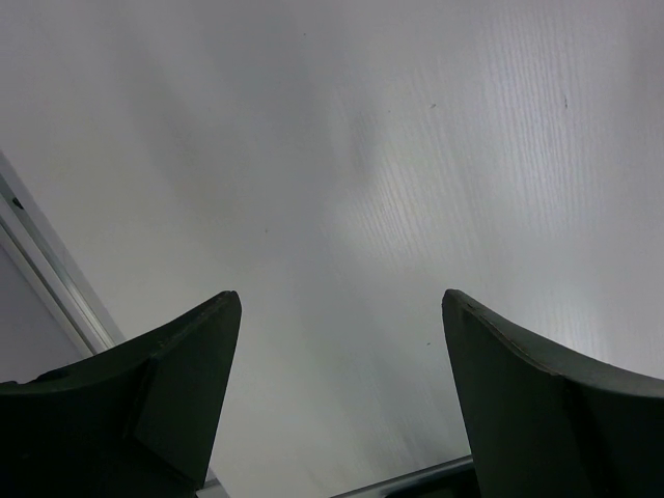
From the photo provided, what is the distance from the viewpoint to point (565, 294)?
30.8 cm

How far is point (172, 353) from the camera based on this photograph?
0.091 meters

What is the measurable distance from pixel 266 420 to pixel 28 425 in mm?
316

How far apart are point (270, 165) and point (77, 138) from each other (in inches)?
4.81

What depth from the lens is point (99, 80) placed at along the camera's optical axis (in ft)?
0.793

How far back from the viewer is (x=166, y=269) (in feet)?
0.946

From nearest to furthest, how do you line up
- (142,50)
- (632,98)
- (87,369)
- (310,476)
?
(87,369), (142,50), (632,98), (310,476)

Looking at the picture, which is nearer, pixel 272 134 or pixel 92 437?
pixel 92 437

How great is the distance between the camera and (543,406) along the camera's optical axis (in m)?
0.074

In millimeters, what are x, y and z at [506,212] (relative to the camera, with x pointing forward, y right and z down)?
(283, 119, -26)

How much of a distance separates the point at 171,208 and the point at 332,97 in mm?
129

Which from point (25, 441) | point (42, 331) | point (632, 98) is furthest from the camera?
point (42, 331)

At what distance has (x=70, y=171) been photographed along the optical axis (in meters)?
0.261

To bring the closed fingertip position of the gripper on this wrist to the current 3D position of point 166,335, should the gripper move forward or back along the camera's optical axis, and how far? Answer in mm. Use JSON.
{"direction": "back", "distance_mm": 50}

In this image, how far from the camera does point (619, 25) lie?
0.795 feet

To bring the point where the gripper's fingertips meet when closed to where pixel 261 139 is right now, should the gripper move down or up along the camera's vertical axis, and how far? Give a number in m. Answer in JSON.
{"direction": "up", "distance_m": 0.089}

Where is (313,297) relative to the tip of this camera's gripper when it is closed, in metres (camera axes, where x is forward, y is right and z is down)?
(0.151, -0.018, 0.016)

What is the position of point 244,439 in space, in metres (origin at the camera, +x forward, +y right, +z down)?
(0.347, -0.080, 0.164)

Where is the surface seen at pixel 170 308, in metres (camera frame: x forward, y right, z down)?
(0.300, -0.124, 0.044)

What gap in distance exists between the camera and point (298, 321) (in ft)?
1.008

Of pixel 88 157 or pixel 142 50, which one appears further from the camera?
pixel 88 157

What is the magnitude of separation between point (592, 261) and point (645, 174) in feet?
0.226

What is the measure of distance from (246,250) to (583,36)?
9.99 inches

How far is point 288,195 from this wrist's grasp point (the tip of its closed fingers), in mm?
139

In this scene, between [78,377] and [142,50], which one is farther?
[142,50]

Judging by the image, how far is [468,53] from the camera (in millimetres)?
245

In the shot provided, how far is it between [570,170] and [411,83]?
0.125 m
